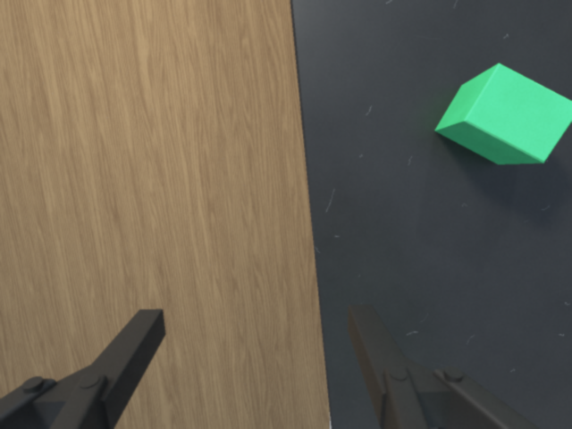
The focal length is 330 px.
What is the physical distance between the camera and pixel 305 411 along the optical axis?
98.7 cm

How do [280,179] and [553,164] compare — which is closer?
[553,164]

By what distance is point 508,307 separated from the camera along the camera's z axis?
0.811 feet

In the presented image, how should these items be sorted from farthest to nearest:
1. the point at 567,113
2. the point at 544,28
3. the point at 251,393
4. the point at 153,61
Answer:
the point at 251,393 → the point at 153,61 → the point at 544,28 → the point at 567,113

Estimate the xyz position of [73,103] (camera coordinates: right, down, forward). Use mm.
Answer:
(-604, -317, 931)

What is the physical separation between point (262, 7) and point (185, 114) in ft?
1.124

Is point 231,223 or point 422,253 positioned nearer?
point 422,253

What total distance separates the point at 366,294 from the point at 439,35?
194mm

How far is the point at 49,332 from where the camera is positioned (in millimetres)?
1041

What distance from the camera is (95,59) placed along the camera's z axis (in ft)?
2.980

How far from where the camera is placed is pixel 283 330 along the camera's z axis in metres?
0.959

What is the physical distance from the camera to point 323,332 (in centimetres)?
26.5

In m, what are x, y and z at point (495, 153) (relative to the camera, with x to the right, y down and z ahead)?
(0.136, -0.040, 0.213)

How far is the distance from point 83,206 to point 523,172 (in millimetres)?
1066

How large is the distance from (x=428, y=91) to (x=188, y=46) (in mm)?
824

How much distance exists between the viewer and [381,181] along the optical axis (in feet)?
0.802

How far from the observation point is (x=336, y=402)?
0.892 feet

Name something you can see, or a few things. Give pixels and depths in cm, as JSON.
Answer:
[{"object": "block", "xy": [507, 117], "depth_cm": 18.4}]
